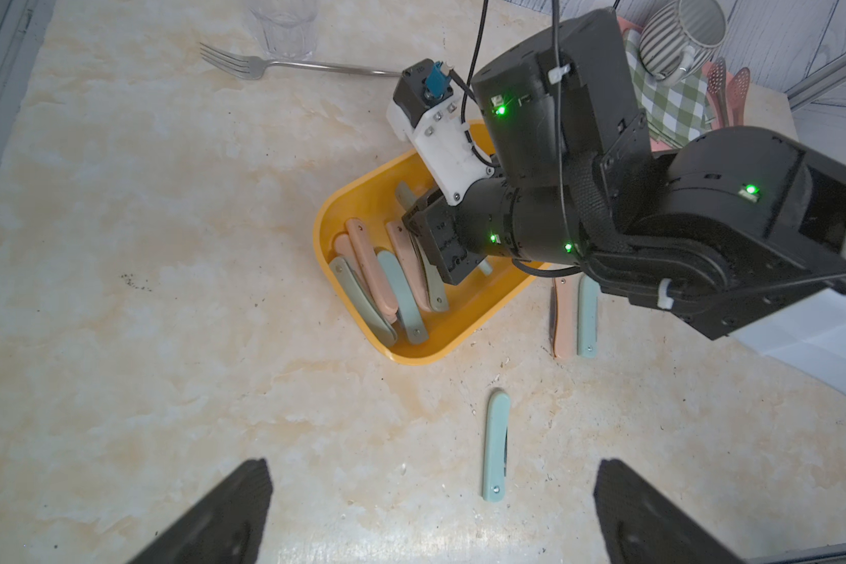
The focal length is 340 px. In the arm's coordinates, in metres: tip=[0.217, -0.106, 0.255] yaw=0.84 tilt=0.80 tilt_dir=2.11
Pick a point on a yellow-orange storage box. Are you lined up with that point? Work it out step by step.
Yellow-orange storage box: at (450, 341)
Where the gripper would land, going straight down: (341, 403)
Offset right in the image ≈ 0.081 m
Offset up in the image ≈ 0.049 m
Image right, in the arm's axes = (cos(yaw), sin(yaw)) = (cos(0.84), sin(0.84)) = (0.667, 0.745)
Image up, in the arm's axes = (-sin(yaw), cos(yaw)) = (-0.745, 0.667)
Move = offset right * image right + offset up * image up = 0.081 * (0.667, 0.745) + 0.049 * (-0.745, 0.667) = (0.018, 0.093) m
Goal = tip + move = (0.217, -0.106) + (0.018, 0.093) = (0.235, -0.013) m
Length of the move = sqrt(0.018^2 + 0.093^2) = 0.095 m
Lined up (within 0.02 m)? 0.095 >= 0.02, so no
